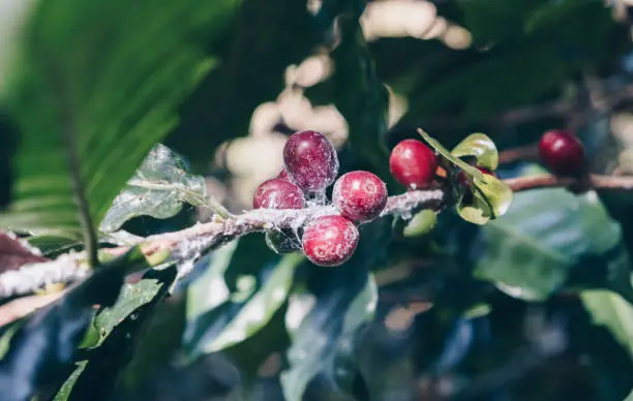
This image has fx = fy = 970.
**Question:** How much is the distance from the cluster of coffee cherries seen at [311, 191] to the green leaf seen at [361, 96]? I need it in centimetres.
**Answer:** That's roughly 6.4 cm.

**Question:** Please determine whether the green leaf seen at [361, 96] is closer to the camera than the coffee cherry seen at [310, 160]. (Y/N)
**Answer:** N.

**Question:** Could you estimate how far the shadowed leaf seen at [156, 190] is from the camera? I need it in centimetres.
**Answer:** Approximately 26.9 cm.

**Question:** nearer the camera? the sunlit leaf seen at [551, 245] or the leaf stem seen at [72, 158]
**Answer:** It's the leaf stem.

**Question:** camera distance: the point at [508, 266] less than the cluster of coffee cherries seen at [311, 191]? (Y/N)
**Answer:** N.

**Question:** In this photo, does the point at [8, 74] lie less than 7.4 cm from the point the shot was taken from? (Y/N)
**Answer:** N.

